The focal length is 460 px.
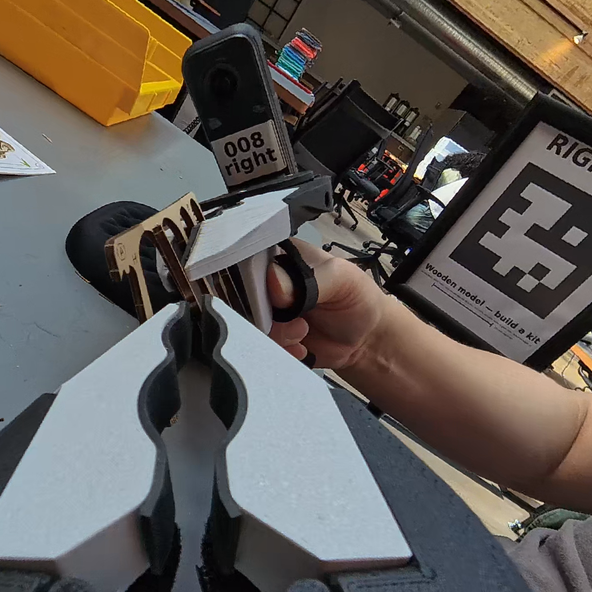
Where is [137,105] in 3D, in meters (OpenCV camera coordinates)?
(-0.176, -0.204, 0.494)

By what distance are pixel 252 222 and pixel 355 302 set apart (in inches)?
4.74

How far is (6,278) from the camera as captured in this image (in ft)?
0.687

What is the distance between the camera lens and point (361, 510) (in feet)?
0.235

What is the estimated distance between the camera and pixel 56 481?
0.217ft

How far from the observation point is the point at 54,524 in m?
0.060

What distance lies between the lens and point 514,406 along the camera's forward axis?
362mm

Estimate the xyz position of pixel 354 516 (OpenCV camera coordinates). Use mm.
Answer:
(8, 34, 70)

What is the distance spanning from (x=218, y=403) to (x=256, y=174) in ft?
0.699

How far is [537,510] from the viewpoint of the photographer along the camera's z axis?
1.680 feet

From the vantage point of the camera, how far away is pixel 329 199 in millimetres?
232

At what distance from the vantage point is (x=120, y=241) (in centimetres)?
13.7

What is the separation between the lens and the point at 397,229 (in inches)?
134.50

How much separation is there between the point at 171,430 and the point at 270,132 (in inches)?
7.02

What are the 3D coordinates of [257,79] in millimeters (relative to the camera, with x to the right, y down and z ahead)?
(-25, -117, 264)
